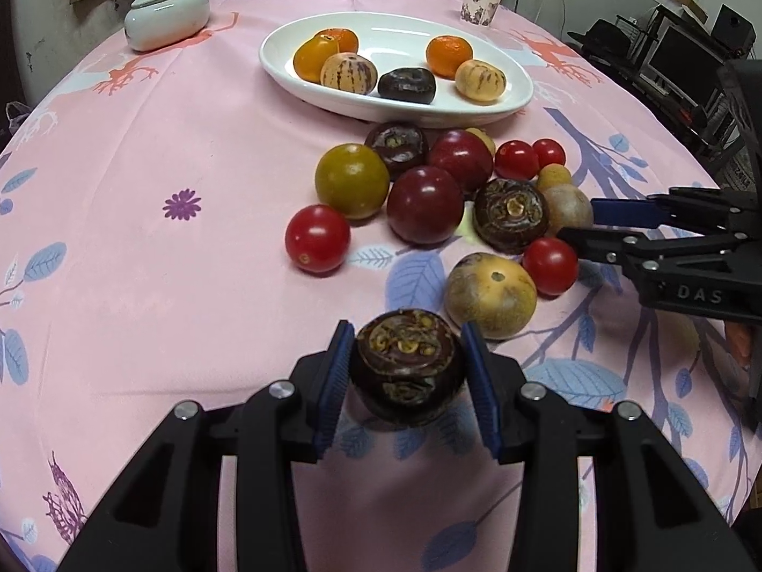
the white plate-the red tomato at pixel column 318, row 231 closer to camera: the red tomato
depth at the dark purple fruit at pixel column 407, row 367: 100 millimetres
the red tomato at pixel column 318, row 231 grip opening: 29 millimetres
